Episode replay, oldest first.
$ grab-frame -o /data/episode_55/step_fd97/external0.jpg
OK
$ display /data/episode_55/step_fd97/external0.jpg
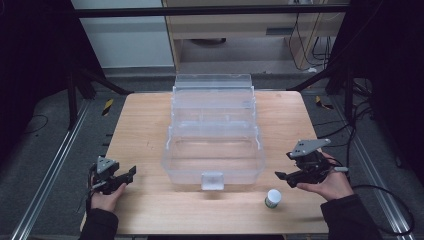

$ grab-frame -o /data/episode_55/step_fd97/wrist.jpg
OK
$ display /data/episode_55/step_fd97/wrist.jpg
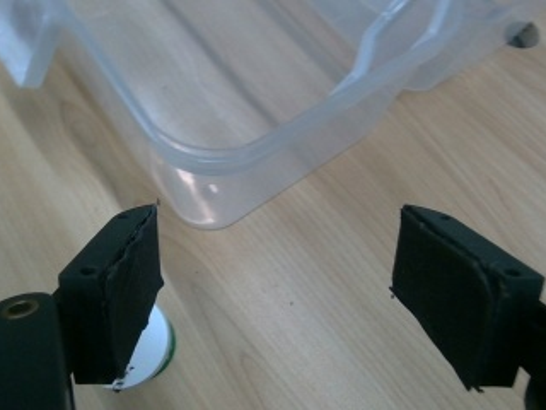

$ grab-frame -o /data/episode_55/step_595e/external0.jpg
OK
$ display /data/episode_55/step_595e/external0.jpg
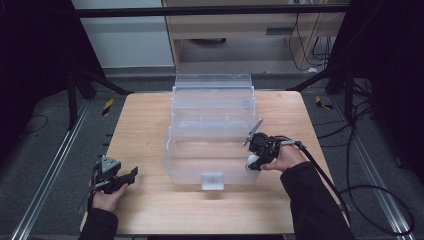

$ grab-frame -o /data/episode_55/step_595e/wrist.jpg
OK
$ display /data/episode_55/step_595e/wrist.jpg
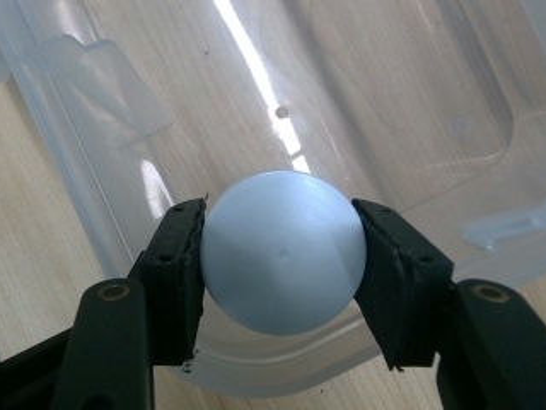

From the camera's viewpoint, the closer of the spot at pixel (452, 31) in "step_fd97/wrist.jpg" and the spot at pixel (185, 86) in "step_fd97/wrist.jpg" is the spot at pixel (452, 31) in "step_fd97/wrist.jpg".
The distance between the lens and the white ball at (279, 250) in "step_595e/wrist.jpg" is 3.3 inches.
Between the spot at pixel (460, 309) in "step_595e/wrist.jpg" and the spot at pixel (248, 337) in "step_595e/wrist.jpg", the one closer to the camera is the spot at pixel (460, 309) in "step_595e/wrist.jpg".
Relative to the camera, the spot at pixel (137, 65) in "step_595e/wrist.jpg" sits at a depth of 7.1 inches.
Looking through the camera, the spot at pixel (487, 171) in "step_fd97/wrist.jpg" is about 11.6 inches away.
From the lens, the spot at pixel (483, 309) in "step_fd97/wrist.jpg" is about 2.9 inches away.
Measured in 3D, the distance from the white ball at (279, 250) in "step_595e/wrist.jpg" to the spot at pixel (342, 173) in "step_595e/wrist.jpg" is 4.5 inches.
